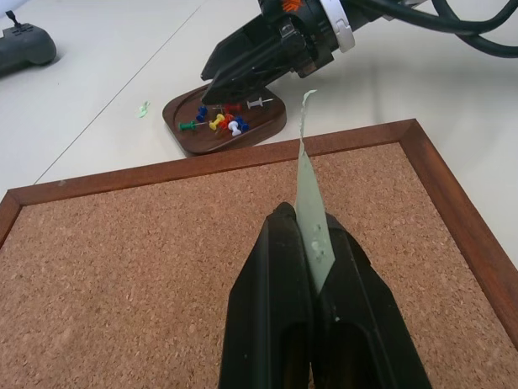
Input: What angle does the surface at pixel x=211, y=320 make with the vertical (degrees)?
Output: 89°
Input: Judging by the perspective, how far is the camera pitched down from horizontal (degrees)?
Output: 47°
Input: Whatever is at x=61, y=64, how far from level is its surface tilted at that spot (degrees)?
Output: 0°
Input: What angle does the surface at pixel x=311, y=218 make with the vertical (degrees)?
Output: 61°
